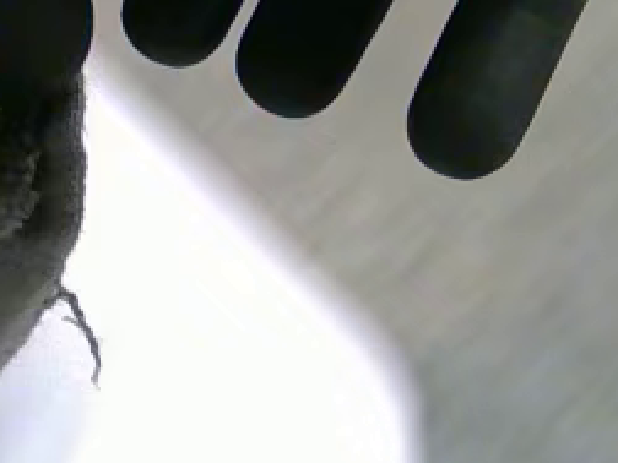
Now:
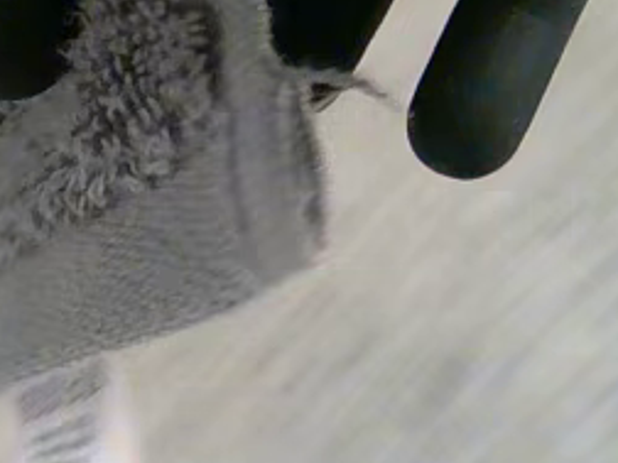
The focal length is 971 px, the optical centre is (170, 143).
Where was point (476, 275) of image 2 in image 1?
out of view
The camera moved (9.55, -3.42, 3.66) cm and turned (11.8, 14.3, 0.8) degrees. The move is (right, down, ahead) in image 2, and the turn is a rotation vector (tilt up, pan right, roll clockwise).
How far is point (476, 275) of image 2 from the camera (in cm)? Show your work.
In image 1: out of view, so can't triangulate
Depth ≈ 56.4 cm
